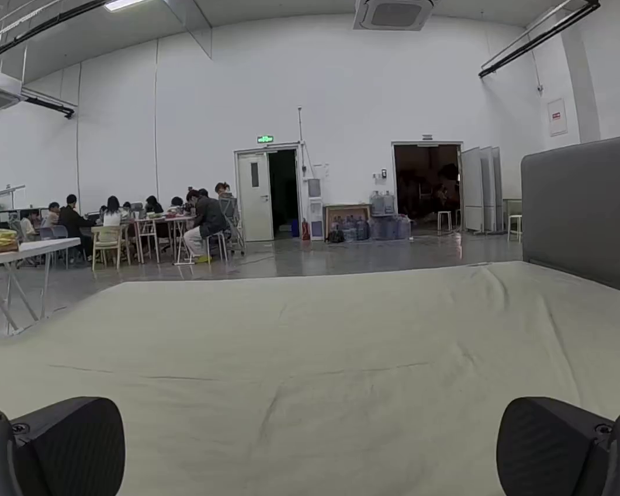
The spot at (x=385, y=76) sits 6.77 meters from the camera.
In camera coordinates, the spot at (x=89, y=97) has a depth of 6.91 meters.
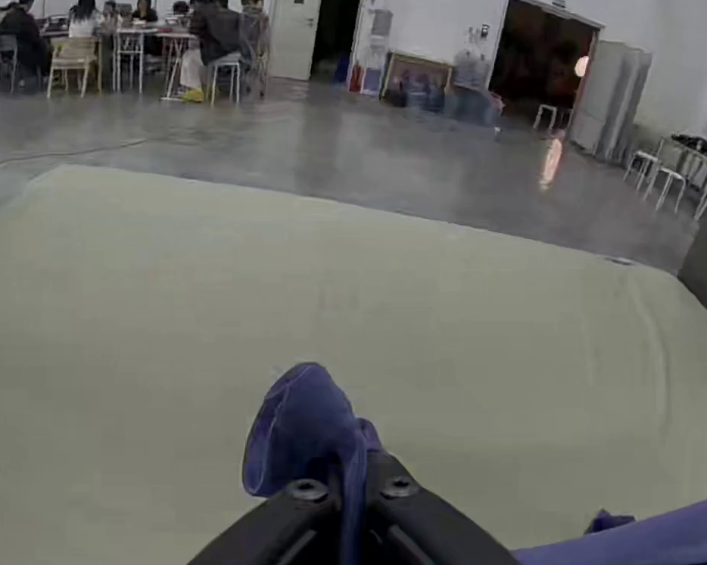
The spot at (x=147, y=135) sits 3.02 meters from the camera.
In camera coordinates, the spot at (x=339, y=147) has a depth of 3.51 meters.
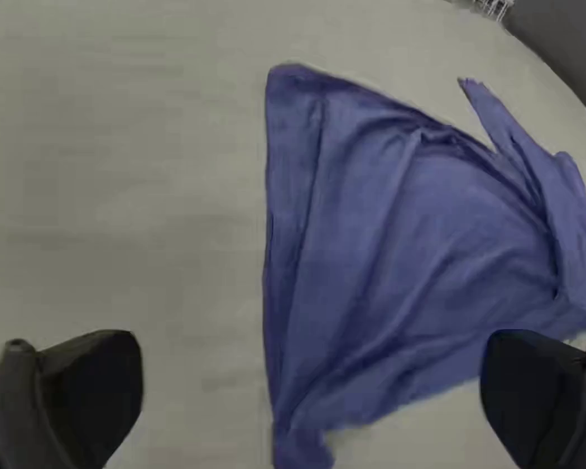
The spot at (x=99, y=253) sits 0.23 meters from the camera.
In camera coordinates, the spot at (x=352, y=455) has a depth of 0.20 meters.
